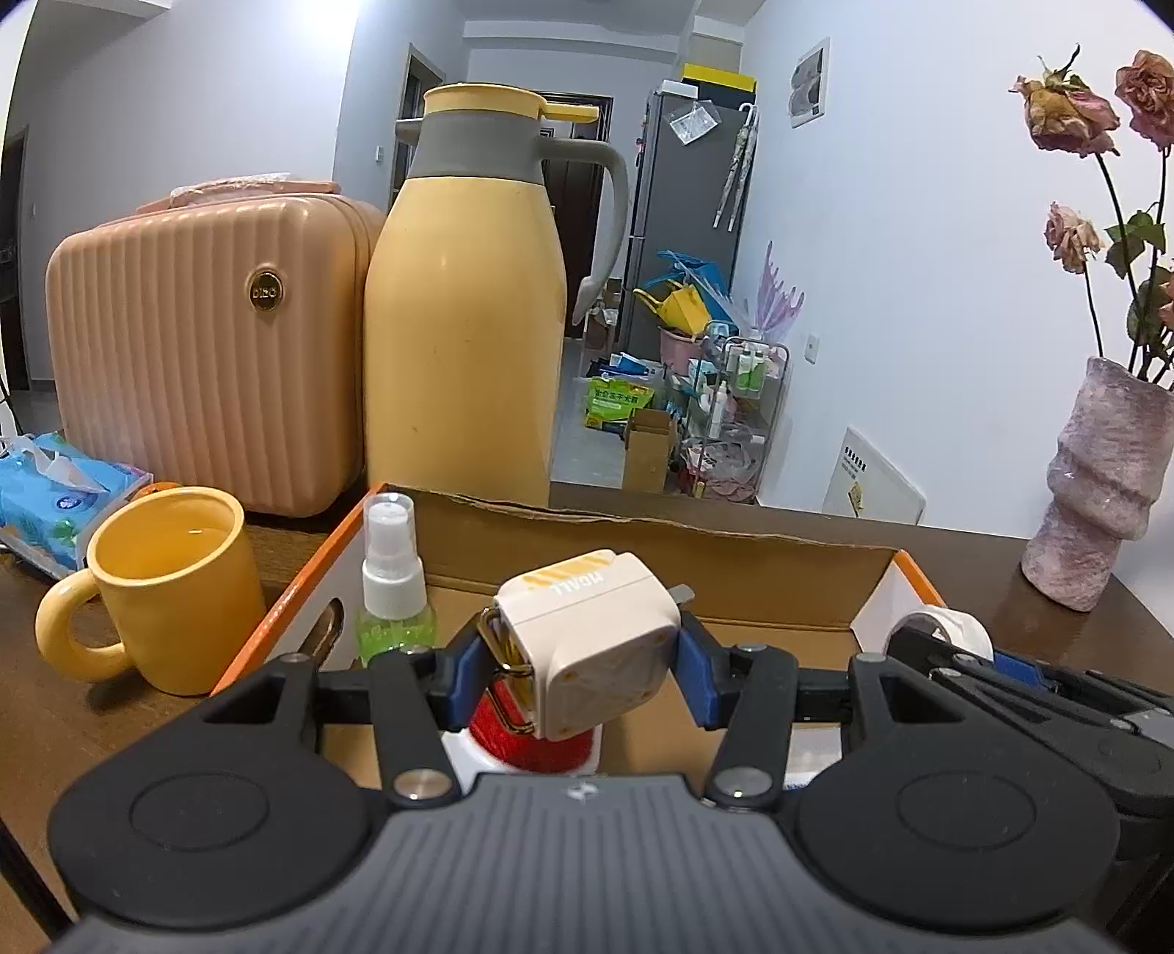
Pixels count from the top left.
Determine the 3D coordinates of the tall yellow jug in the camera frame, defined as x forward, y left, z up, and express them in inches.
(11.8, 2.7, 4.8)
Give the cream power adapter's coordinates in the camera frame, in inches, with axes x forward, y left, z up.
(4.8, 0.0, -1.3)
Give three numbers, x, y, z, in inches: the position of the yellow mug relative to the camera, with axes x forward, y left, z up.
(7.7, 7.2, -1.6)
